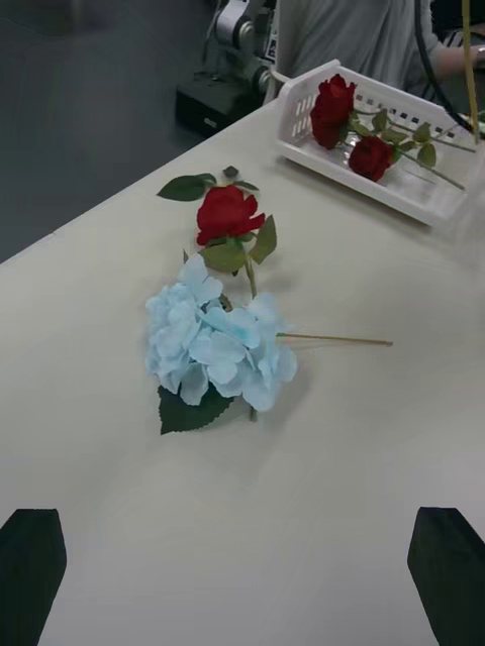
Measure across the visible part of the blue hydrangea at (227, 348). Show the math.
Actual size ≈ 16.0 cm
Edges: (147, 304), (286, 381)
Size in the image = √((286 − 147)² + (381 − 304)²) = 159 px
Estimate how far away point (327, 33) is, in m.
1.18
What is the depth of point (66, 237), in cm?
49.8
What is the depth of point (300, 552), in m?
0.32
